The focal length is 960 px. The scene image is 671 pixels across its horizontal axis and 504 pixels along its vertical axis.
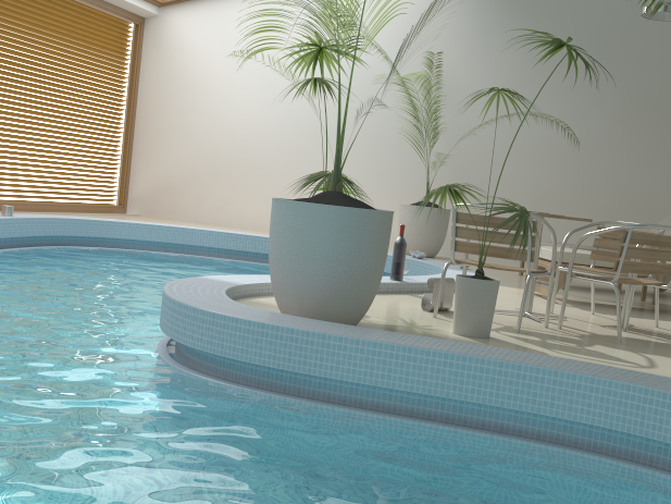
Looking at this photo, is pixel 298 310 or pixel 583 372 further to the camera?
pixel 298 310

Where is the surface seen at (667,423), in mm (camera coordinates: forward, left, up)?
(3859, -1314, -682)

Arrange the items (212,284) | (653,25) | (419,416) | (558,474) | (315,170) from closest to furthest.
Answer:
(558,474) → (419,416) → (212,284) → (653,25) → (315,170)

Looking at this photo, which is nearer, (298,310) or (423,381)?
(423,381)

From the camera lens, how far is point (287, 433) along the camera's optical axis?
3.82 metres

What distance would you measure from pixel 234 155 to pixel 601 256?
7.98 metres

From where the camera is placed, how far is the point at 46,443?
331cm

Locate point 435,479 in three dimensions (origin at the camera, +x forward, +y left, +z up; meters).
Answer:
(3.44, -0.36, -0.81)

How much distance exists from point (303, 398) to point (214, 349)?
0.51m

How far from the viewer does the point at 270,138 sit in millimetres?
14121

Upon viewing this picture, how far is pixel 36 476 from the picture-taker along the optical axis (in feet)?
9.69

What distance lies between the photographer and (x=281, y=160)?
1408cm

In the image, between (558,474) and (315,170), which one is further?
(315,170)

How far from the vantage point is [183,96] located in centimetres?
1452

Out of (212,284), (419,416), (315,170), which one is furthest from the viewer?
(315,170)

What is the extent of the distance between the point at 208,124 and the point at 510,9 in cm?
466

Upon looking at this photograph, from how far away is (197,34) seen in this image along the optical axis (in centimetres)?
1442

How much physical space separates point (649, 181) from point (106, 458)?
10674 mm

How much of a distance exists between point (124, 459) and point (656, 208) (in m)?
10.6

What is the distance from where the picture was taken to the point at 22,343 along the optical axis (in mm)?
5026

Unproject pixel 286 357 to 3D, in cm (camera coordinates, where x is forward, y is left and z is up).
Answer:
(443, 23, -49)

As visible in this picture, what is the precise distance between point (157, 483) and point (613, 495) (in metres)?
1.64

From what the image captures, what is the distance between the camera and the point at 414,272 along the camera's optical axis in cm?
1040
